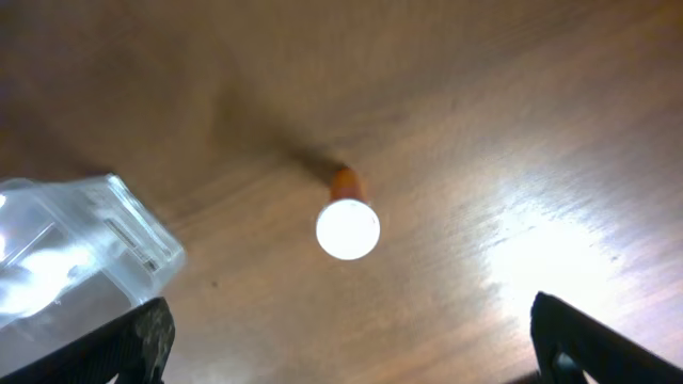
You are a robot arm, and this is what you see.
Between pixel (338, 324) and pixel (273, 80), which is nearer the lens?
The closer one is pixel (273, 80).
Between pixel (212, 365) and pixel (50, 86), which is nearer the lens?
The closer one is pixel (50, 86).
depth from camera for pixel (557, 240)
Roughly 34.3 cm from the viewpoint.
